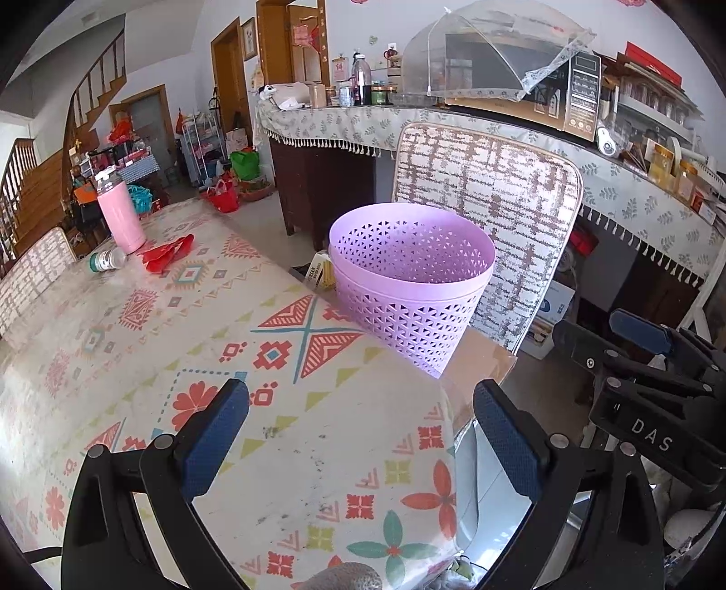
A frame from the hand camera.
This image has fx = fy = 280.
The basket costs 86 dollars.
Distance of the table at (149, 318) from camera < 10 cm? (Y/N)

N.

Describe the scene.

A robot's-eye view shows a home interior with a patterned tablecloth in the foreground and a purple perforated basket near its edge. Behind it are a patterned chair back and a cluttered counter with a microwave under a clear cover. A wooden staircase and doorways are visible on the left.

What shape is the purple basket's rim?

Round

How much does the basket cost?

The basket costs 86 dollars.

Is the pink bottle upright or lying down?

The pink bottle is standing upright.

